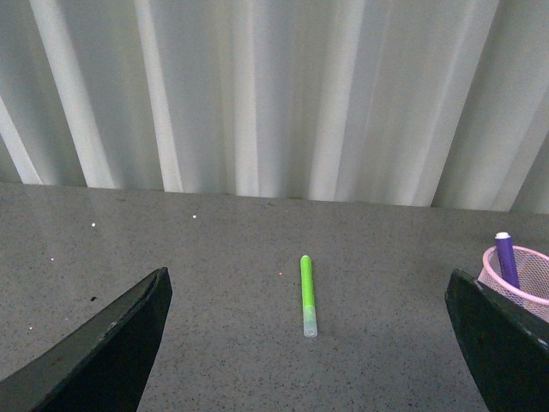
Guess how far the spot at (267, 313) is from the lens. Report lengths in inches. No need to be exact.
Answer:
17 in
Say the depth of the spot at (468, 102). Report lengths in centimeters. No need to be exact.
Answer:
59 cm
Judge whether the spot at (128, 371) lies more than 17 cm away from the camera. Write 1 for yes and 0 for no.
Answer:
0
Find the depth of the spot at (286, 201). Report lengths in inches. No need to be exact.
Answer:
26 in
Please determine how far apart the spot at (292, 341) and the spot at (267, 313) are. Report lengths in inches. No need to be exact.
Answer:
2 in
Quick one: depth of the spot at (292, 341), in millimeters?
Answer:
395 mm
